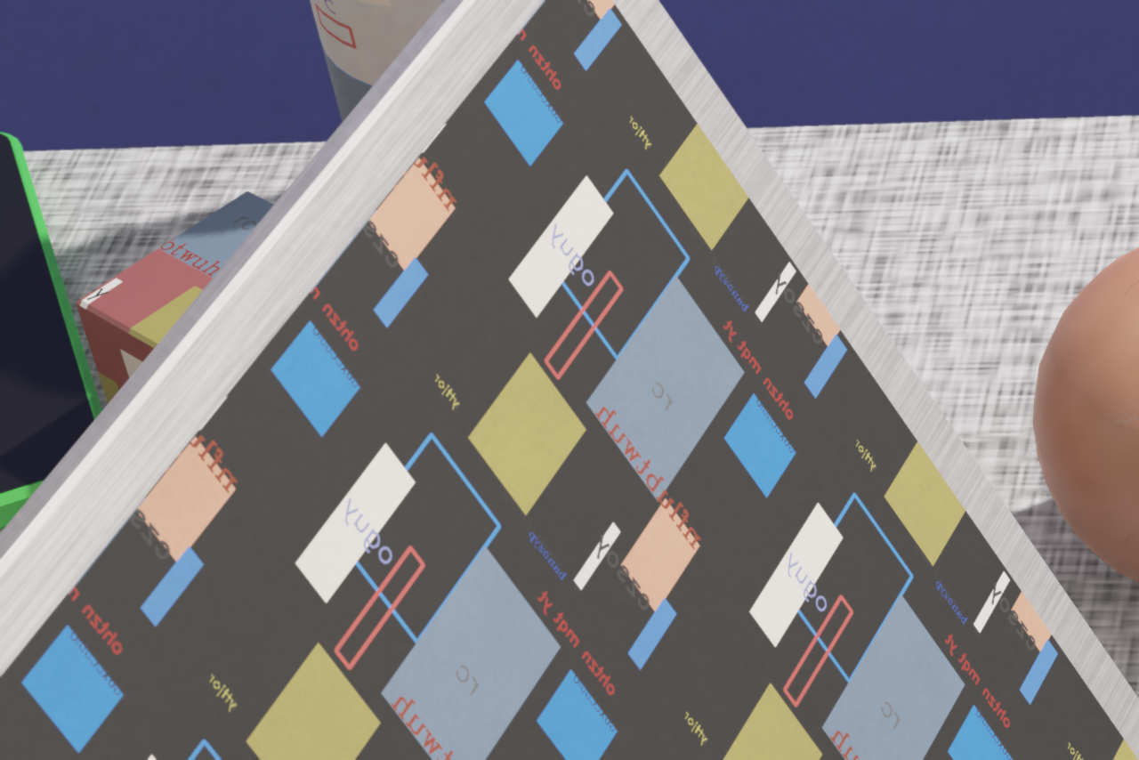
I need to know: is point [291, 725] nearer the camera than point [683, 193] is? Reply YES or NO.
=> YES
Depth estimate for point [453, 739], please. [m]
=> About 0.538 m
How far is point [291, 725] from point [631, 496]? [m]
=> About 0.076 m
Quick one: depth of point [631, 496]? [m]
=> About 0.574 m
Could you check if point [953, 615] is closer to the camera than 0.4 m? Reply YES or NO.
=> NO
